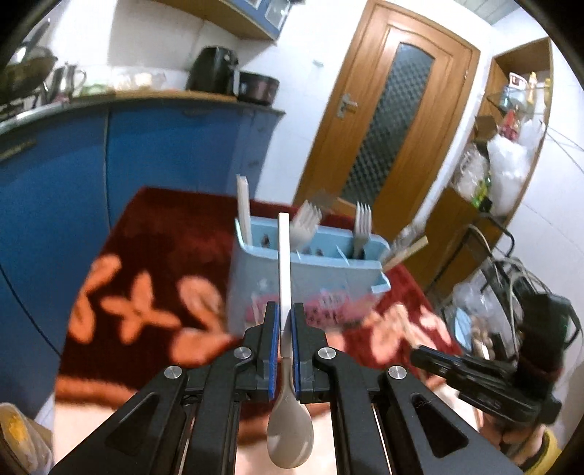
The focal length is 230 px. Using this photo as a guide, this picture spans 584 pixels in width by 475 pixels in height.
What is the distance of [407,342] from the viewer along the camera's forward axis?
0.930 feet

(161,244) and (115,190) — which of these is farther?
(115,190)

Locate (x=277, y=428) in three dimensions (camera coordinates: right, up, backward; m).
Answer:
(-0.005, -0.098, -0.095)

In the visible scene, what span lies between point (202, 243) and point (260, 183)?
4.688ft

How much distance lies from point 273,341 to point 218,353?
0.143 metres

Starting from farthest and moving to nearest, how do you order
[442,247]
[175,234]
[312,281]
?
[442,247] > [175,234] > [312,281]

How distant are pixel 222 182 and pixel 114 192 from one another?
68.0 cm

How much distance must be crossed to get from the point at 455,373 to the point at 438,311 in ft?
1.597

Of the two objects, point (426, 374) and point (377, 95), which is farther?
point (377, 95)

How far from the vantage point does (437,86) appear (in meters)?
0.915

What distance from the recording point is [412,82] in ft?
3.208

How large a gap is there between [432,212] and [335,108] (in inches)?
36.32

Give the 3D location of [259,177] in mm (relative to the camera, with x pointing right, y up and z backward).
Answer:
(-206, 537, -1610)

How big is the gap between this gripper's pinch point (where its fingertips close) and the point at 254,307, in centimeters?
8.6

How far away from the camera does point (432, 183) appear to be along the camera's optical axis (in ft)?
4.121

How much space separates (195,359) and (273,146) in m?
1.553

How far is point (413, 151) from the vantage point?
47.76 inches

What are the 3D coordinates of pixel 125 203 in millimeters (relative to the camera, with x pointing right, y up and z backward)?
(-497, 143, -555)

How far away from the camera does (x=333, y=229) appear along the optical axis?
49.9cm

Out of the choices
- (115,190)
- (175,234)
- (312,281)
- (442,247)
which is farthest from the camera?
(442,247)

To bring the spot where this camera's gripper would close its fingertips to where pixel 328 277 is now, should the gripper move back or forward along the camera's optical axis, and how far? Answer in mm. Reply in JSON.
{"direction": "forward", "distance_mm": 74}

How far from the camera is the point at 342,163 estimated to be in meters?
1.414

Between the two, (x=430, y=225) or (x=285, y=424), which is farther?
(x=430, y=225)

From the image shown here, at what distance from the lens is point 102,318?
17.8 cm

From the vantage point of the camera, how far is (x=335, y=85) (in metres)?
1.150

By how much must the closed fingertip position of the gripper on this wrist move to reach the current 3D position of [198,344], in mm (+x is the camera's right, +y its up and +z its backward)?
(-89, -60, -70)

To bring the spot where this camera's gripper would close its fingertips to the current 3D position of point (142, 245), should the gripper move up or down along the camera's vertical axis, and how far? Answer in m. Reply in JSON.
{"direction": "up", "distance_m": 0.042}
